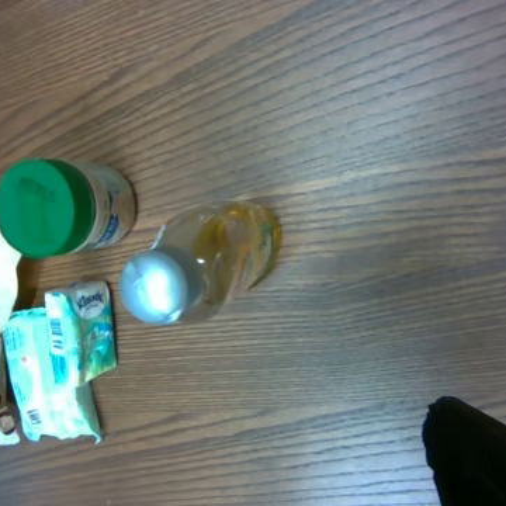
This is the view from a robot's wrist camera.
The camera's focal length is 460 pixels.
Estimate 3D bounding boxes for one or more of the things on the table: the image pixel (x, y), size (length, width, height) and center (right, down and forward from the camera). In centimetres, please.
- clear bottle: [208, 255], [4.8, 3.5, 16.6], [-1.3, -0.3, 25.7] cm

